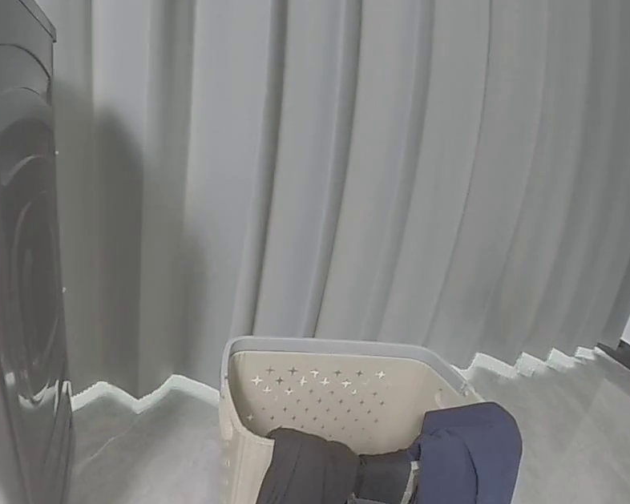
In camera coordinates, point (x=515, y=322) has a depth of 145 centimetres.
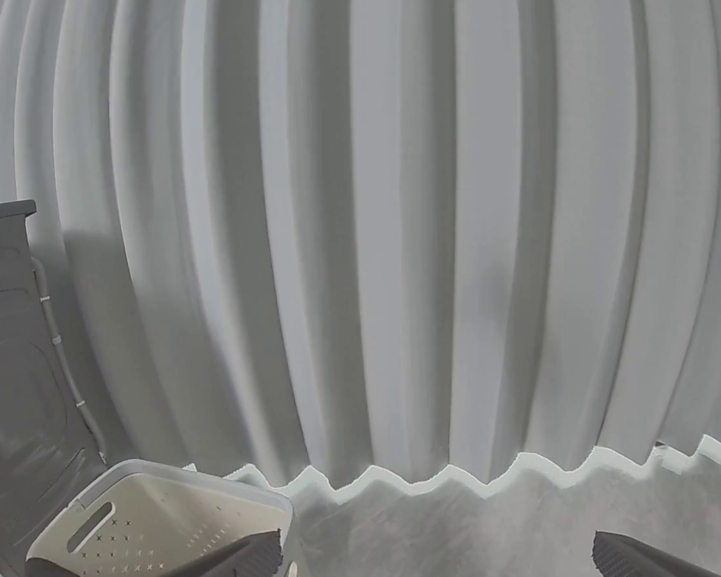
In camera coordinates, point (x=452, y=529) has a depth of 62 centimetres.
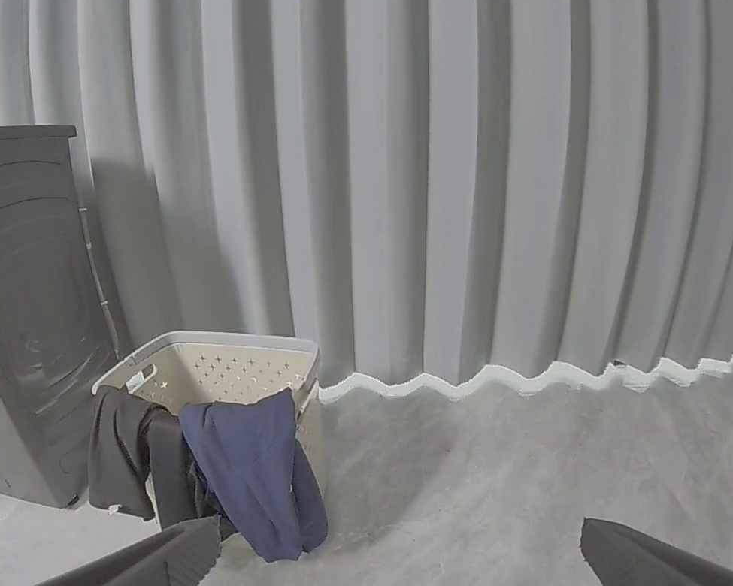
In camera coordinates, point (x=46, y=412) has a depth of 70 centimetres.
